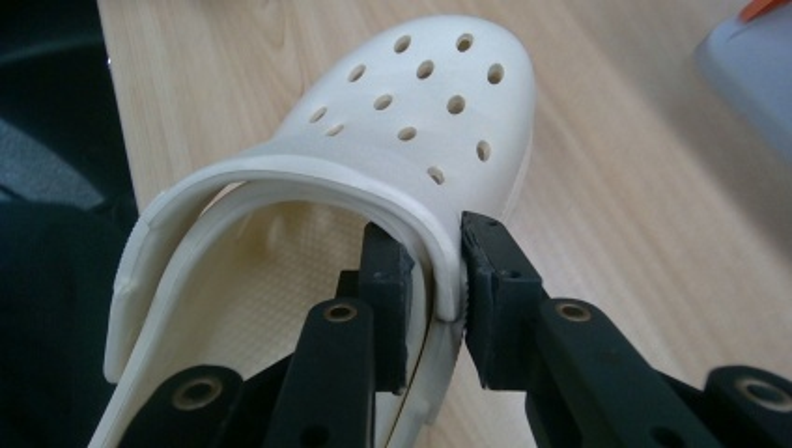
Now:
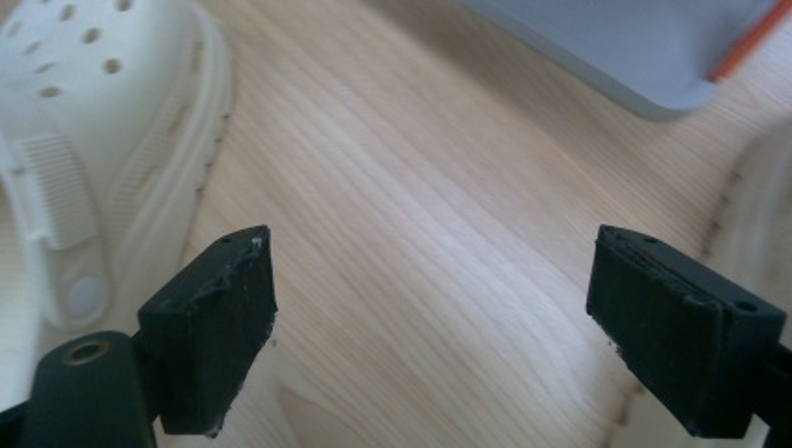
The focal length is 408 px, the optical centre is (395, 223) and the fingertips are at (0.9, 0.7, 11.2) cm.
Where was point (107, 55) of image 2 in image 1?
[480, 136]
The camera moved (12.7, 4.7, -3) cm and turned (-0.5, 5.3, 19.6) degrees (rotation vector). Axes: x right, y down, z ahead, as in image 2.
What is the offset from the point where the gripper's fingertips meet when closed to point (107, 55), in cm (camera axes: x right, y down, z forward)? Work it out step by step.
In image 1: (480, 136)
Lens distortion: small
With the camera's turn undone = (480, 136) rotated by (0.5, -5.3, -19.6) degrees = (408, 116)
Disparity in x = 408 - 107 = 301 px
Pixels from centre = 408 - 395 = 13 px
Depth = (focal length · move right - pixels from centre · move ahead) / disparity = (408 · 12.7 - 13 · (-3)) / 301 = (5181.6 - (-39)) / 301 = 5220.6 / 301 = 17.3 cm
Right of the camera ≈ -12.4 cm
Down from the camera ≈ -7.2 cm
From the fingertips = (right, down, depth) - fingertips = (-12.4, -7.2, 17.3) - (0.9, 0.7, 11.2) = (-13.3, -7.9, 6.1) cm
Is that point where the fingertips would close? no
